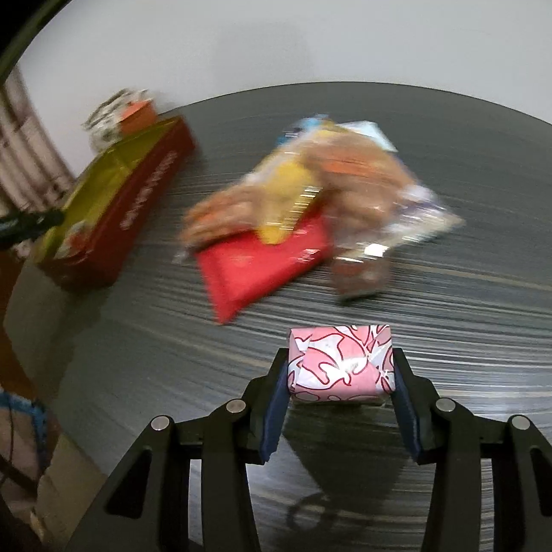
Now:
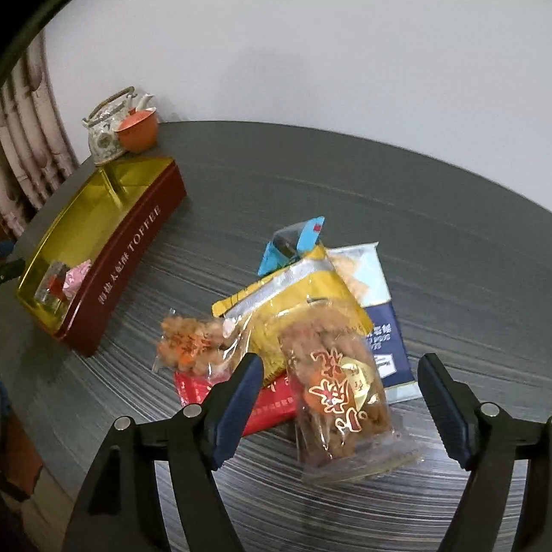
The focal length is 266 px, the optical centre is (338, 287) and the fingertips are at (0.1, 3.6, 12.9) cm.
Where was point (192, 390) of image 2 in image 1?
[219, 268]
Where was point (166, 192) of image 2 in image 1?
[177, 143]
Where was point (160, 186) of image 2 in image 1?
[171, 138]
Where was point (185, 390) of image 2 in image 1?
[212, 270]
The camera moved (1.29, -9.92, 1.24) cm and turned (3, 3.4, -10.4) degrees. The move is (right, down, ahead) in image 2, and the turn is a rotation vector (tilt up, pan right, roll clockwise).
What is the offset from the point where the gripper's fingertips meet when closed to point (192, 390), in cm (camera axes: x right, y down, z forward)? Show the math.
Match in image 1: (219, 268)
Lens distortion: too large to triangulate
Estimated depth ≈ 15.4 cm
Right of the camera ≈ -10.1 cm
Down from the camera ≈ 7.1 cm
From the fingertips = (right, down, depth) - fingertips = (-10.1, 7.1, 15.4) - (0.1, 3.6, 12.9) = (-10.2, 3.5, 2.5) cm
Between the fingers? no
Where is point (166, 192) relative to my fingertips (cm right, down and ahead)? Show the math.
Match in image 1: (177, 143)
Lens distortion: too large to triangulate
Estimated depth ≈ 23.6 cm
Right of the camera ≈ -19.1 cm
Down from the camera ≈ -10.6 cm
From the fingertips = (right, down, depth) - fingertips = (-19.1, -10.6, 23.6) - (0.1, 3.6, 12.9) = (-19.2, -14.2, 10.7) cm
Between the fingers? no
